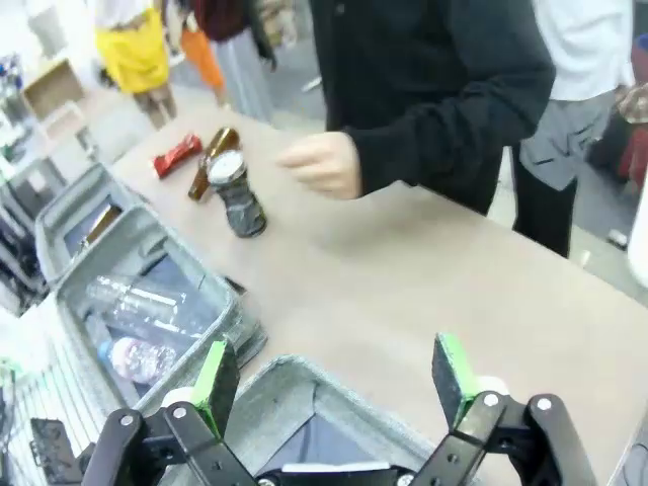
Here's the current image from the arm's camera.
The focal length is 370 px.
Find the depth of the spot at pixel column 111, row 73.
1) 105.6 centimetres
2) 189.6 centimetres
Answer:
2
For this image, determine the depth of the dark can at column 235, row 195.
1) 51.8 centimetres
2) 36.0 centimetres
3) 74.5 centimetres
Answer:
1
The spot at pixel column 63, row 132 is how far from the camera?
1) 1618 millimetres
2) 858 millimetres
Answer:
1
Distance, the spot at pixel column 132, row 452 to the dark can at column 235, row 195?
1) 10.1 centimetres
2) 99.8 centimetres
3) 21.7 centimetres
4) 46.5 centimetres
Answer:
4
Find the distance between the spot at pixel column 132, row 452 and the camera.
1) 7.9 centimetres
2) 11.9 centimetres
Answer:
1
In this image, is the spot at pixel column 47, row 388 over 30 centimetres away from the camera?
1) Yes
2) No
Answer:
1
